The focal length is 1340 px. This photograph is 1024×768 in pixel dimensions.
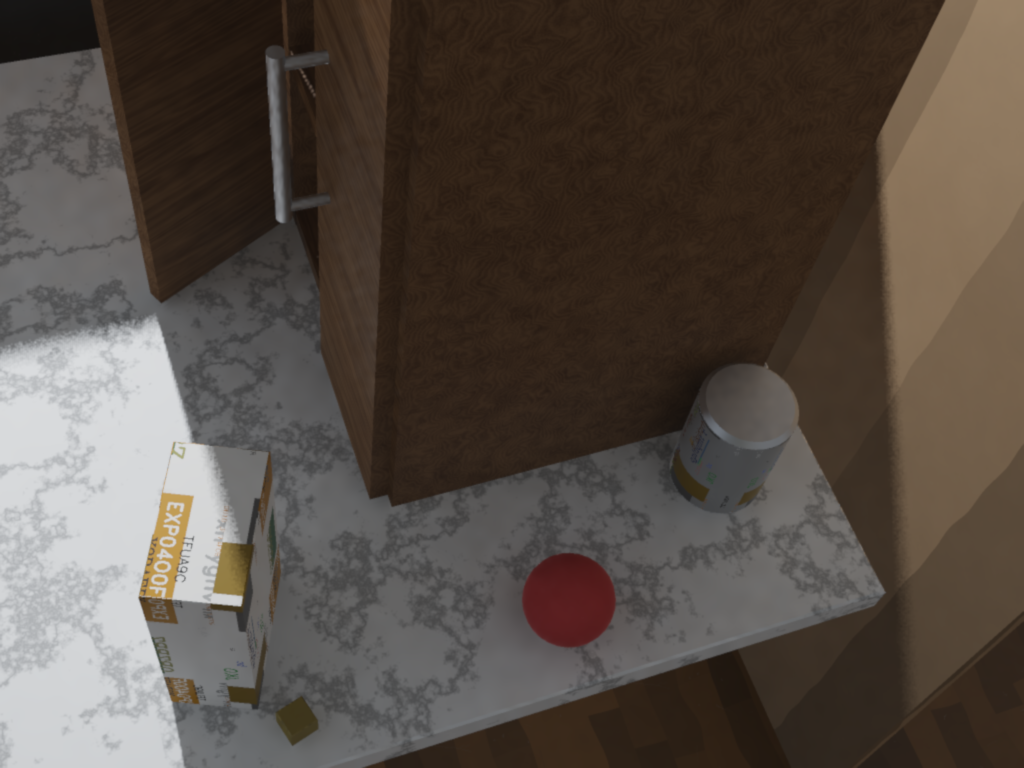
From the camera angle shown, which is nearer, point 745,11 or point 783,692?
point 745,11

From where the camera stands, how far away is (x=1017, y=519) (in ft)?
3.876

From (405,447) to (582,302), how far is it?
17.5cm

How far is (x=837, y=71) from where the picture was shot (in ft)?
2.437

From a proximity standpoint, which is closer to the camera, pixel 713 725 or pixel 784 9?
pixel 784 9

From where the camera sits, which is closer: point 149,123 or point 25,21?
point 149,123

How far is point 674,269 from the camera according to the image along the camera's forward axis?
863 millimetres

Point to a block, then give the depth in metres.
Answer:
[297,720], 0.900 metres

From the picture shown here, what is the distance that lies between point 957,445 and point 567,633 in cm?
50.4

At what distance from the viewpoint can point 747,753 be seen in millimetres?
1786

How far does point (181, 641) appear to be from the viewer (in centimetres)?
81.9

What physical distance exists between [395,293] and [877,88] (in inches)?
11.95

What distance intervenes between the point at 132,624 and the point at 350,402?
22.0 centimetres

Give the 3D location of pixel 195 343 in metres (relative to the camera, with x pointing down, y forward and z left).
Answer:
(-0.032, 1.072, 0.253)

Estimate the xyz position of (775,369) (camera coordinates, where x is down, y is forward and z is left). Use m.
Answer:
(-0.017, 1.557, -0.306)

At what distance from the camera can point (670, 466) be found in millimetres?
1051

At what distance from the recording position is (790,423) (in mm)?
962

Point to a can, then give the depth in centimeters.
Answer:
(733, 437), 95.1 centimeters

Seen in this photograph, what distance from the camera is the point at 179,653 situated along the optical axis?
837 millimetres
